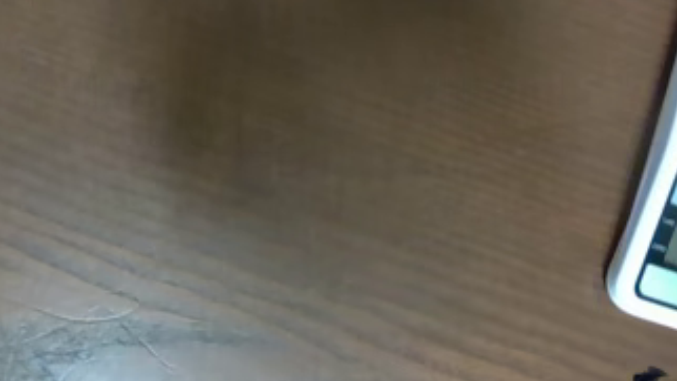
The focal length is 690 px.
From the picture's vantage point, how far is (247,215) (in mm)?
260

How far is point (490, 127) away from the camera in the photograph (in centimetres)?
27.7

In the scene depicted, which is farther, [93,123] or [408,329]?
[408,329]

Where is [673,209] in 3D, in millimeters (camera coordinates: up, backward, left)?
(-7, -269, -128)

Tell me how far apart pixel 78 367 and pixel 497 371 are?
0.162 metres

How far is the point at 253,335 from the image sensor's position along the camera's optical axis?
26.0 centimetres

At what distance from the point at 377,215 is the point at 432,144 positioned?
0.036 metres

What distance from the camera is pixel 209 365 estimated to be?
25.7 centimetres

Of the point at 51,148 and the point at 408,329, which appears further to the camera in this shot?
the point at 408,329

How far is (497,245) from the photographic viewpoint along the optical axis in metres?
0.277

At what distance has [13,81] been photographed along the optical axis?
245 mm

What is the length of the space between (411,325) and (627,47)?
145 mm

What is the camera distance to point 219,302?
25.8 centimetres

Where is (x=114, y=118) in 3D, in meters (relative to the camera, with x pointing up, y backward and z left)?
(0.027, -0.252, 0.084)

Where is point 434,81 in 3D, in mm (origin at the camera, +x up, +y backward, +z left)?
(43, -273, -37)

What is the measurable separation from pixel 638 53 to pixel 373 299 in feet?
0.491

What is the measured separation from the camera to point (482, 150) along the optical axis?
0.277 meters

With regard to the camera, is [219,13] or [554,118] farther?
[554,118]

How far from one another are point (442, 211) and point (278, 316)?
76 millimetres

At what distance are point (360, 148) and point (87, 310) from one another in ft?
0.395

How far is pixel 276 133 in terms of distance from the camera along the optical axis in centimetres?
26.2
